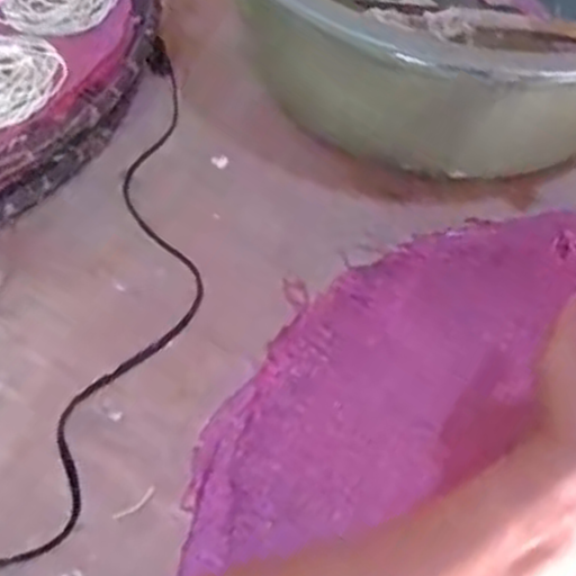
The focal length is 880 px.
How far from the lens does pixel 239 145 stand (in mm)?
652

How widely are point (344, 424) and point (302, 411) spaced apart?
27mm

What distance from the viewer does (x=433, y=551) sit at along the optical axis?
1.298ft

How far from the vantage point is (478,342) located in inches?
22.73

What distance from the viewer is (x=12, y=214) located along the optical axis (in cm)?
58.2

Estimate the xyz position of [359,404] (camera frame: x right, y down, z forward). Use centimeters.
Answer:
(4.5, 7.0, 55.8)

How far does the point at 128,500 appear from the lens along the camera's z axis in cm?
52.0

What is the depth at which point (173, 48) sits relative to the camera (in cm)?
71.6

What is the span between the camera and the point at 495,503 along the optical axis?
0.401 metres

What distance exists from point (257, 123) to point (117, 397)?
0.231 m

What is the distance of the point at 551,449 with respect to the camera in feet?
1.343

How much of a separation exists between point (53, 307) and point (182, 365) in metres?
0.093

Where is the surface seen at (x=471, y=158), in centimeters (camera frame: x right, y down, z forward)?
(13.4, -9.5, 62.6)

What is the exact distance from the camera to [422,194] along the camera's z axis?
2.084 ft

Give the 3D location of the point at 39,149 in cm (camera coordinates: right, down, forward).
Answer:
(-15.4, -8.7, 54.7)

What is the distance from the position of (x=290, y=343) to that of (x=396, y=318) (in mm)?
73

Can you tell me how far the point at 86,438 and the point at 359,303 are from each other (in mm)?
191

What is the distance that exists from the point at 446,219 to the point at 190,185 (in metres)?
0.186
